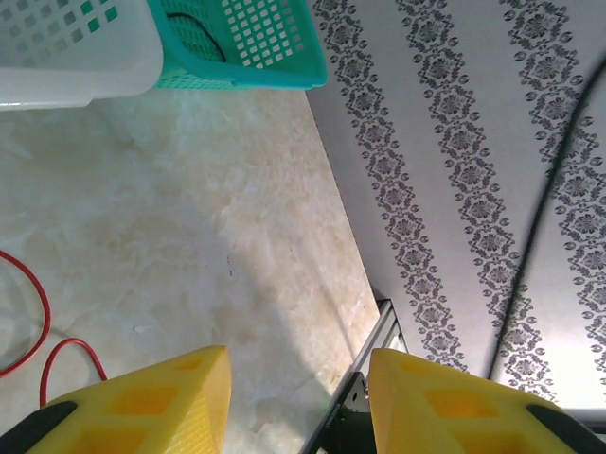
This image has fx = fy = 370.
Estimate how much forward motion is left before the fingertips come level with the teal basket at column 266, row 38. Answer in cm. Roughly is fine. Roughly 43 cm.
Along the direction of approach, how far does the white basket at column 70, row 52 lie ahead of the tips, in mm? Roughly 181 mm.
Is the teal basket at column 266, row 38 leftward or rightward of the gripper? Left for the teal basket at column 266, row 38.
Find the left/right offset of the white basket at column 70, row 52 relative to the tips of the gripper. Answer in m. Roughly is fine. Roughly 0.14 m left.
